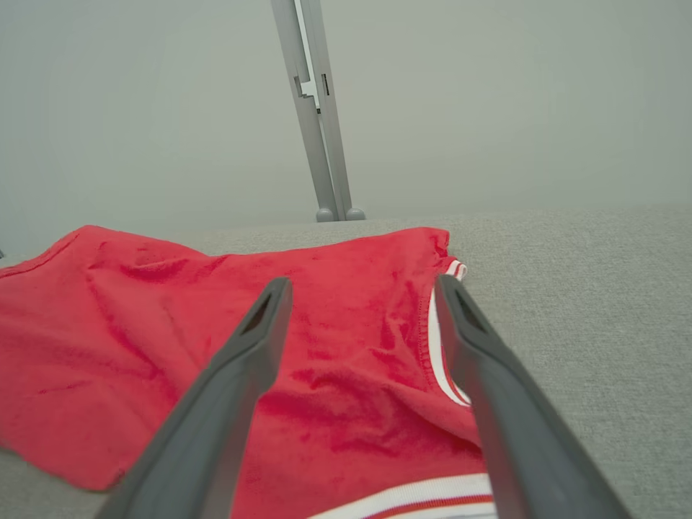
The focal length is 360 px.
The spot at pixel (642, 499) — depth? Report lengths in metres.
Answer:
Approx. 0.16 m
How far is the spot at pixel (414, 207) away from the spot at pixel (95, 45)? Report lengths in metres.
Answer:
Approx. 0.70 m
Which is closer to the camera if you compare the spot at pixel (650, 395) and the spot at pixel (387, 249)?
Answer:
The spot at pixel (650, 395)
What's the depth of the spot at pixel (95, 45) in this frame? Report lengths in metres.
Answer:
Approx. 0.66 m
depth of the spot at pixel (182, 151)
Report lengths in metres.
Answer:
Approx. 0.76 m
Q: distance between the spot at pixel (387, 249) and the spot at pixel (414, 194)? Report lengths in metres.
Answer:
Approx. 0.43 m
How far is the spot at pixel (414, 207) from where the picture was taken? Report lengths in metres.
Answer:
Approx. 0.74 m
